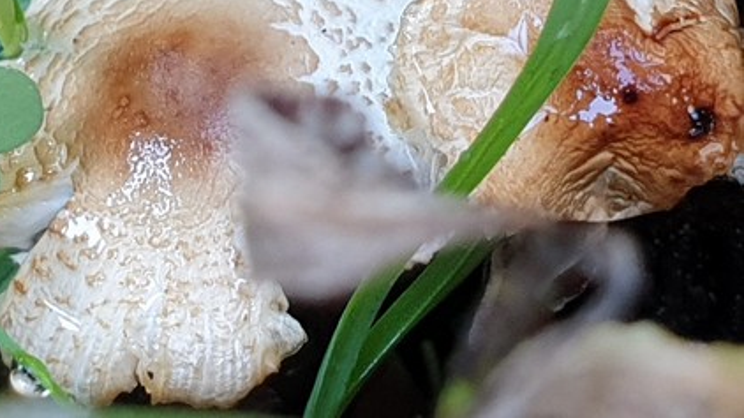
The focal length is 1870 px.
The dead leaf seen at column 335, row 200 appears at a camera distance of 18.7 cm.
Relative to the camera, the spot at pixel column 282, row 97 sits at a depth of 20.2 cm.
Relative to the camera, the mushroom seen at column 177, row 134 sits at a depth of 20.0 cm.
The camera sees the spot at pixel column 140, row 318 at a depth of 19.5 cm.
The spot at pixel column 394, row 246 is at a depth of 17.9 cm.
The distance between the lens and the spot at pixel column 364, row 94 is 20.4 cm.
